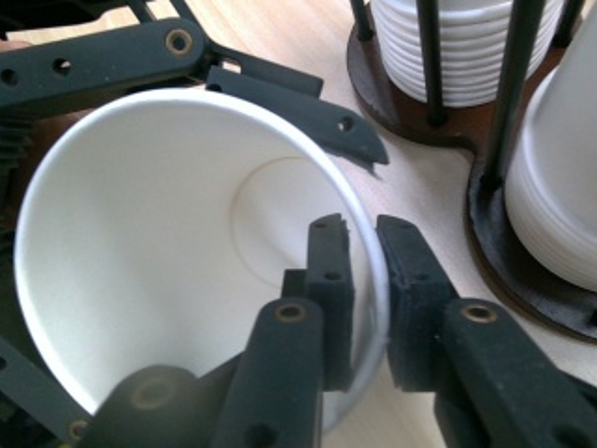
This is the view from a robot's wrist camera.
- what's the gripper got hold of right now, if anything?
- Its dark jaws are pinching the rim of a white cup.
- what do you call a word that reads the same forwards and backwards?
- A palindrome
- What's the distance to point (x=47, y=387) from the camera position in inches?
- 3.6 inches
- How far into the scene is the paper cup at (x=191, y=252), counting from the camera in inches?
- 4.6 inches
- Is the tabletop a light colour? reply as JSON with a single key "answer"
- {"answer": "yes"}
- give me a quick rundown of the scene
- A black gripper has its jaws on either side of the rim of an open white cup, seen from above. To the right, stacks of white cups sit in a holder with a dark brown base and black upright rods. Everything is on a pale, light wood-toned surface.
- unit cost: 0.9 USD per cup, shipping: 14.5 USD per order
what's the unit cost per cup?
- 0.9 USD per cup
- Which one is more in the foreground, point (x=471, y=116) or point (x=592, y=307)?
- point (x=592, y=307)
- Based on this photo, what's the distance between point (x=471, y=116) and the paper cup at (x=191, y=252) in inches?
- 5.2 inches
